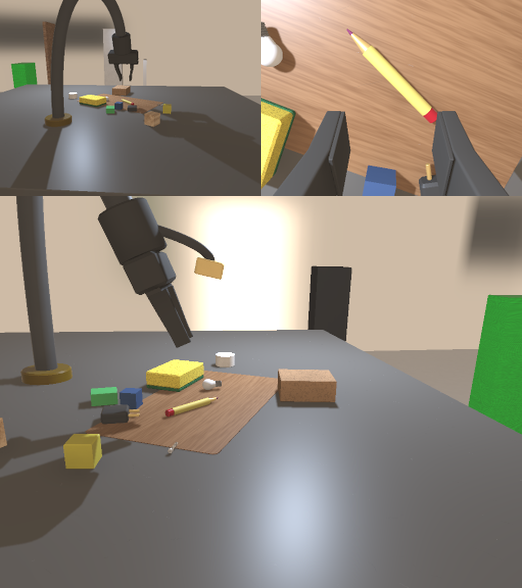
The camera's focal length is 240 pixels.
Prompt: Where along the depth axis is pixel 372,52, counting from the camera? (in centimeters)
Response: 19.3 cm.

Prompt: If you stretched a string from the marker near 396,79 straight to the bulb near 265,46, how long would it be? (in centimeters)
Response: 10.6 cm.

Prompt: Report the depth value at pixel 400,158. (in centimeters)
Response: 22.5 cm.

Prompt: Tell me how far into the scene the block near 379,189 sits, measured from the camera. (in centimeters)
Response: 20.2 cm.

